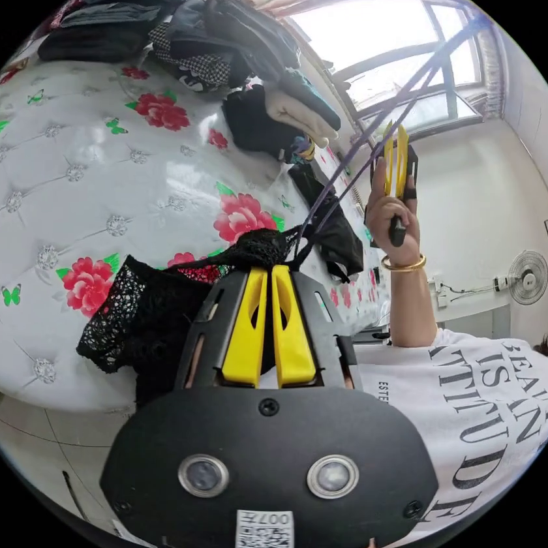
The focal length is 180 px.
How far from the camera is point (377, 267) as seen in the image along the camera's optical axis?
1.77 metres

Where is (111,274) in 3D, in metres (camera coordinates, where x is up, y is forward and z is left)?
(-0.004, 0.208, 0.239)

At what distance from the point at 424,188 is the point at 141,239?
2.52m

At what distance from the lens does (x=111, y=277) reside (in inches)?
8.15

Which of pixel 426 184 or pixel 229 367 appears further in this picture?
pixel 426 184

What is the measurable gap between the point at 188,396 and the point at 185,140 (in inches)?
19.89

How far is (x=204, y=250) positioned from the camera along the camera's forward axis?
343 millimetres

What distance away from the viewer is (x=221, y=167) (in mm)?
422

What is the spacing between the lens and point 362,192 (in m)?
2.06

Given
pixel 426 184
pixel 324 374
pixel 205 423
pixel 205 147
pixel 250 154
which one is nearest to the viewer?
pixel 205 423

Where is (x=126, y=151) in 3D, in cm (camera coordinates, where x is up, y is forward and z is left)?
(22.9, 23.2, 28.3)

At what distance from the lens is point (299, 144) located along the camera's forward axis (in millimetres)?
538

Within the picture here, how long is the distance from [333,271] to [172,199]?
0.70 m

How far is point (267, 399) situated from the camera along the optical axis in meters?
0.05

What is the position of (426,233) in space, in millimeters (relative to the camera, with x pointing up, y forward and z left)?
(416, 1562, -1667)

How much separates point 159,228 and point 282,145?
19.94 inches

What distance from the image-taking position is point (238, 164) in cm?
47.8

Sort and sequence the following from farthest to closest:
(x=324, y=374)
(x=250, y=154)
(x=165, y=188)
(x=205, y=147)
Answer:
1. (x=250, y=154)
2. (x=205, y=147)
3. (x=165, y=188)
4. (x=324, y=374)

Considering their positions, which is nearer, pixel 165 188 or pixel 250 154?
pixel 165 188

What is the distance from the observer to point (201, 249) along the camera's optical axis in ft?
1.11

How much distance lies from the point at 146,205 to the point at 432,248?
229.7 cm

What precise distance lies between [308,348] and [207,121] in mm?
621

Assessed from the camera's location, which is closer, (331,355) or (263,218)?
(331,355)
